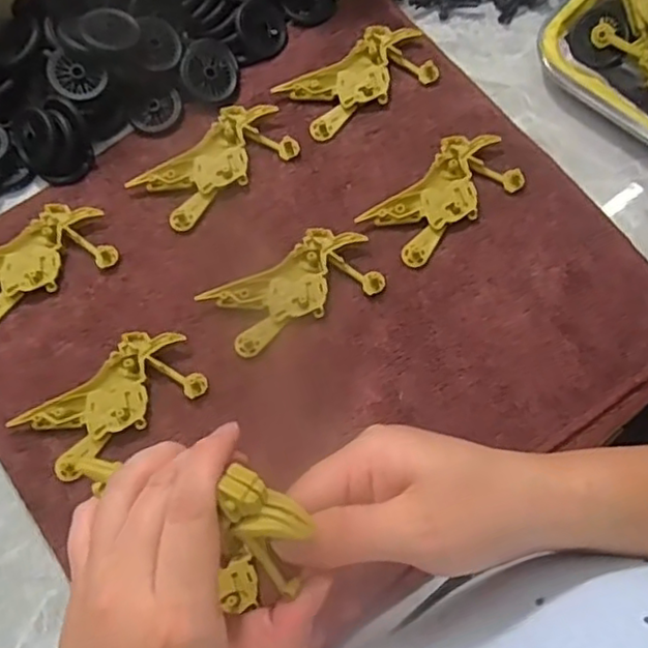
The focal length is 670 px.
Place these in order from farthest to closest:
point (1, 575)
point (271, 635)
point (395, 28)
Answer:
point (395, 28) → point (1, 575) → point (271, 635)

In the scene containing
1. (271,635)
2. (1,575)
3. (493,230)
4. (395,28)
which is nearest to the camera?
(271,635)

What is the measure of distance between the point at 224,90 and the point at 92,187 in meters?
0.110

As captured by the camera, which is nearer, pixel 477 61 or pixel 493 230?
pixel 493 230

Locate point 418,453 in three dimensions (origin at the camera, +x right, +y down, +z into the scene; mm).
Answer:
(36, 50, 256)

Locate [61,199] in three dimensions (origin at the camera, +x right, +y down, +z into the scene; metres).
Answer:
(-0.172, -0.081, 0.455)

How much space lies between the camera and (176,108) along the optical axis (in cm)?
47.5

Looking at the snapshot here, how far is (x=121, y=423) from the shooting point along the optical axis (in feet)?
1.284

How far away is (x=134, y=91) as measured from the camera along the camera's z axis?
46.8 centimetres

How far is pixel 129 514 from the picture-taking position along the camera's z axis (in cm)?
24.7

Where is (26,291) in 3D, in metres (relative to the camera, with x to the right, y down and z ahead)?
(-0.184, -0.020, 0.426)

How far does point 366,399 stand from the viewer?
395 millimetres

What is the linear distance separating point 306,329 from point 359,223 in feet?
0.258

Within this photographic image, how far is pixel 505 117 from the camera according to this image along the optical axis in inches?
18.17

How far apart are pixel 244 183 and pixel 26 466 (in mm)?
218

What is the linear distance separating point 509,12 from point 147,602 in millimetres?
466

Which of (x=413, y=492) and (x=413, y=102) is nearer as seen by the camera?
(x=413, y=492)

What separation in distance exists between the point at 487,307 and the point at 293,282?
120 millimetres

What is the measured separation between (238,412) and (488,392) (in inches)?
5.84

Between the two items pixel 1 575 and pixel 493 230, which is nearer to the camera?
pixel 1 575

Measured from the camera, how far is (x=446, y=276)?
0.424 metres

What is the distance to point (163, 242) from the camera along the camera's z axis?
44.0 centimetres

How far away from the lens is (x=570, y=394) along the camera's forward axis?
0.392 metres
